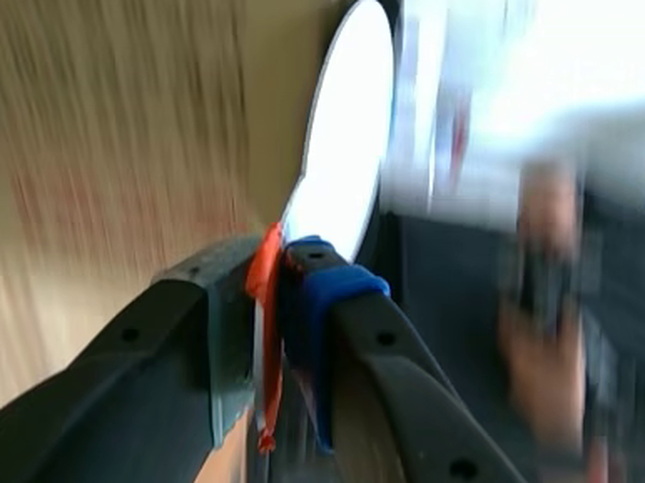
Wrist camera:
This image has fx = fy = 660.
Does the thin orange handle near x=269, y=298 fall at a range of less than 2 inches from the camera?
=> no
I'm wondering how far the spot at x=301, y=77 is from the thin orange handle near x=269, y=298. A rough figure will do.
=> 2 inches
How far away does the spot at x=62, y=52 sit from the point where this was shot? A rough figure will do.
=> 6 inches
From where this photo was taken, how far away is the spot at x=283, y=315? A rough figure will do.
=> 4 inches
I want to know how far the spot at x=301, y=77 is from the camera. A rough figure will do.
=> 6 inches
Camera distance of the spot at x=96, y=273? A rough figure will do.
=> 8 inches
What is the distance between the camera and the spot at x=274, y=306? A rough figure will do.
=> 4 inches
